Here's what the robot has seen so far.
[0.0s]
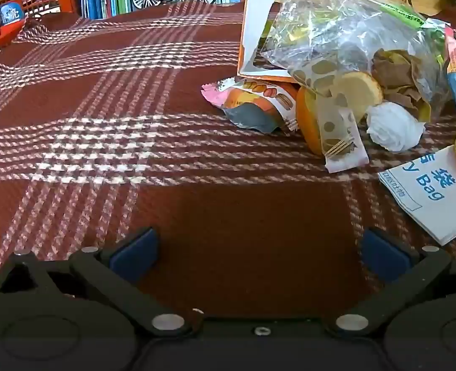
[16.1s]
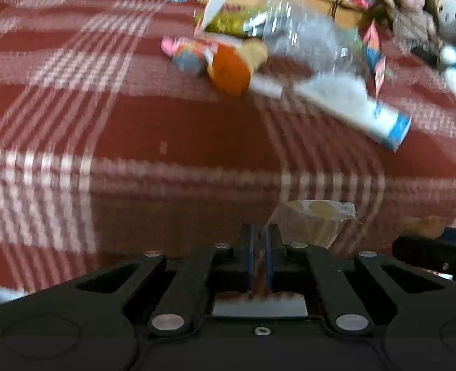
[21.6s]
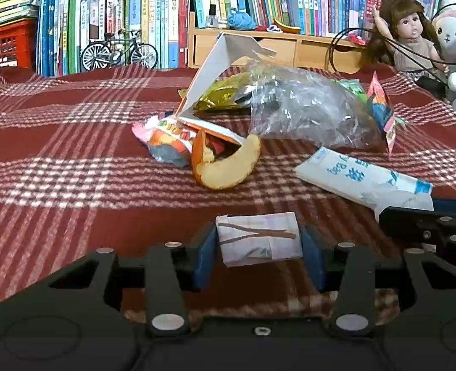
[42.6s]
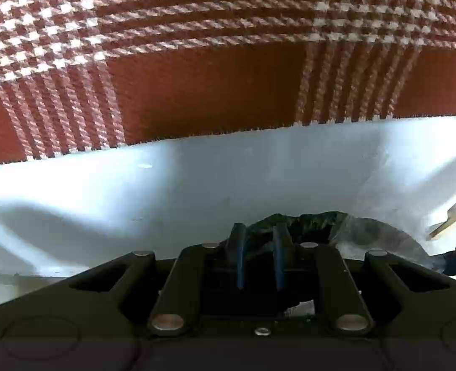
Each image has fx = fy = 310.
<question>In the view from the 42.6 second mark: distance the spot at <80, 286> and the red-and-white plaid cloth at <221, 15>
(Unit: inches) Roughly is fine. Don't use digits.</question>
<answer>Six inches</answer>
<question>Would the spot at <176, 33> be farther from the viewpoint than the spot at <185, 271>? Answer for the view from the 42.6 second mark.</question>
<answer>Yes</answer>
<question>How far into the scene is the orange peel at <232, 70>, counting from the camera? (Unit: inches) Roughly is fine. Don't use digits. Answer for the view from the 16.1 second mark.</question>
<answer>Ten inches</answer>
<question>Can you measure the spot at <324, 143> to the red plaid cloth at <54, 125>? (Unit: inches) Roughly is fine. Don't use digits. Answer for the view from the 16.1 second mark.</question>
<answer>Eight inches</answer>
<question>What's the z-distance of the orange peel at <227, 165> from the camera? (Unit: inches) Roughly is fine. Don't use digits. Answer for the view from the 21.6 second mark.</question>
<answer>Ten inches</answer>
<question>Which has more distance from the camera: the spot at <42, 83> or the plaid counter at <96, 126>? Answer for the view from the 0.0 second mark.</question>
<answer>The spot at <42, 83></answer>
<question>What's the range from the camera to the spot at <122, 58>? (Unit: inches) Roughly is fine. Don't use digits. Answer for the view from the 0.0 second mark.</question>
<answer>Thirteen inches</answer>
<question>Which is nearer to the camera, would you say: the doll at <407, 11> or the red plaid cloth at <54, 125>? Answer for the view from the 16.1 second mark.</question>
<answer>The red plaid cloth</answer>
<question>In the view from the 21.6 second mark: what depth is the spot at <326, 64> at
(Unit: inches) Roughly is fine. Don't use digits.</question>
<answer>Twenty-seven inches</answer>
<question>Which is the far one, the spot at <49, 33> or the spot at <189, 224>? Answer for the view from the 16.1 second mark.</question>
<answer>The spot at <49, 33></answer>
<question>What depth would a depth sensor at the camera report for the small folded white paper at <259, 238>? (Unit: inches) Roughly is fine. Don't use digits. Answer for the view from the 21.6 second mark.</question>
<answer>Six inches</answer>
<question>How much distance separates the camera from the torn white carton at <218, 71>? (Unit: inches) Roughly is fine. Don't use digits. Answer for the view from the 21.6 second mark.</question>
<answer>Eleven inches</answer>
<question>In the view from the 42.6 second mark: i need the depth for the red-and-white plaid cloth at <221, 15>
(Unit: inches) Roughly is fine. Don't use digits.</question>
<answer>Six inches</answer>
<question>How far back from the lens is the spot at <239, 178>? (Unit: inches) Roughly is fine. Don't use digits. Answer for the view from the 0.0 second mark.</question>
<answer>Seven inches</answer>
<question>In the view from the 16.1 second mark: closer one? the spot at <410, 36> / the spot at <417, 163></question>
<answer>The spot at <417, 163></answer>
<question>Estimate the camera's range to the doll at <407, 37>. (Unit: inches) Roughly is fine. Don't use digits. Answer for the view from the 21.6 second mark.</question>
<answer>Twenty-two inches</answer>
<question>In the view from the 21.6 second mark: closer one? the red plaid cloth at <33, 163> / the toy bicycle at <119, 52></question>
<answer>The red plaid cloth</answer>
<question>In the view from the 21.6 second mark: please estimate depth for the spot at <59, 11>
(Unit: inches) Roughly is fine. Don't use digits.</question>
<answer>Twenty-one inches</answer>
